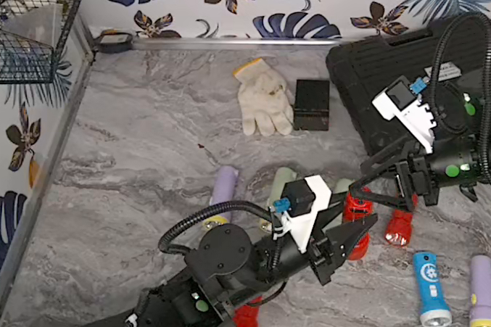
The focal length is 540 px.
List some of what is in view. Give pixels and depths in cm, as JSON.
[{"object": "black wire basket", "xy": [0, 3], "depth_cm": 86.2}, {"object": "purple flashlight", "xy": [483, 319], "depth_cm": 82.5}, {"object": "small black box", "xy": [311, 96], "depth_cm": 109.9}, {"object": "blue flashlight", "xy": [433, 301], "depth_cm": 85.1}, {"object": "white work glove", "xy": [266, 102], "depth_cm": 112.4}]
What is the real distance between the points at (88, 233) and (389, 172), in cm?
60.5
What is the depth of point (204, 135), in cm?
108.4
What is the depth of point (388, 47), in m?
1.143
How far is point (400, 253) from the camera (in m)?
0.926
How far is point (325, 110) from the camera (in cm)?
106.8
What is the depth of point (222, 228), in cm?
59.1
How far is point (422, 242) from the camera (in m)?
0.945
